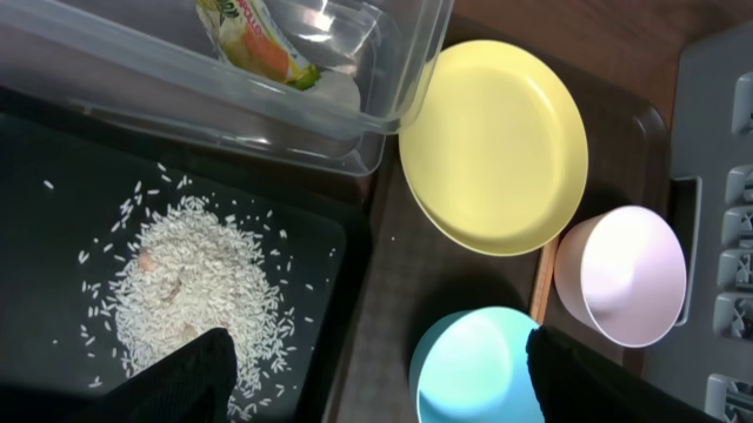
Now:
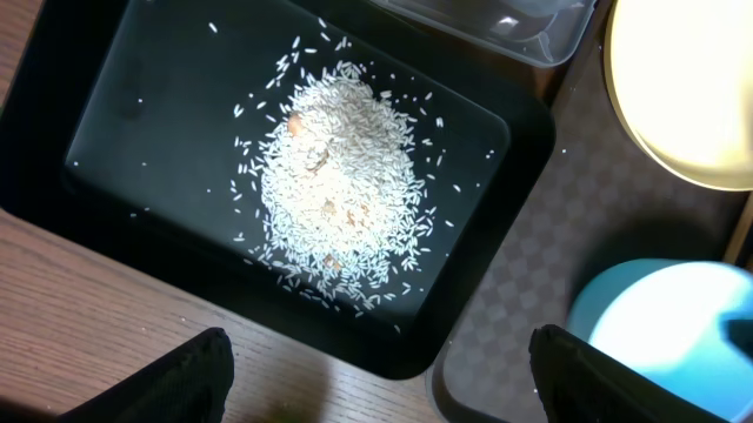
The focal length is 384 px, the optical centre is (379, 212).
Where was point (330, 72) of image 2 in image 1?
[174, 207]
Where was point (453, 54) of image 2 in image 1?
[278, 182]
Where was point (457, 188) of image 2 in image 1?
[309, 287]
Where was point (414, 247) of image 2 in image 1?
[280, 348]
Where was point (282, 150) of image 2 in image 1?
[135, 286]
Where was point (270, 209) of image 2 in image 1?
[128, 345]
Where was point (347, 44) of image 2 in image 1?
[188, 181]
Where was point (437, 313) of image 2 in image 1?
[311, 406]
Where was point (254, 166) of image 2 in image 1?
[106, 306]
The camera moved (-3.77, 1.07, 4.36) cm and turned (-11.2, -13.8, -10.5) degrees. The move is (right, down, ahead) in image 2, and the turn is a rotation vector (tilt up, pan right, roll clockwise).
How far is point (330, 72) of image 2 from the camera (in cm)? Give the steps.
In image 1: (174, 207)
Lens distortion: small
Corrected for the turn = (174, 207) rotated by (11.2, 13.8, 10.5) degrees = (287, 107)
Parallax in x = 287 - 330 = -43 px
Pixels from centre = 287 - 379 = -92 px
Depth = (focal length * move right - pixels from centre * move ahead) / parallax = (384 * (-3.77) - (-92) * 4.36) / (-43) = (-1447.68 - (-401.12)) / (-43) = -1046.56 / (-43) = 24.3 cm
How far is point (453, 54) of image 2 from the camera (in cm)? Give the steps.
In image 1: (278, 182)
Lens distortion: small
Corrected for the turn = (278, 182) rotated by (11.2, 13.8, 10.5) degrees = (385, 97)
Parallax in x = 385 - 453 = -68 px
Pixels from centre = 385 - 379 = 6 px
Depth = (focal length * move right - pixels from centre * move ahead) / parallax = (384 * (-3.77) - 6 * 4.36) / (-68) = (-1447.68 - 26.16) / (-68) = -1473.84 / (-68) = 21.7 cm
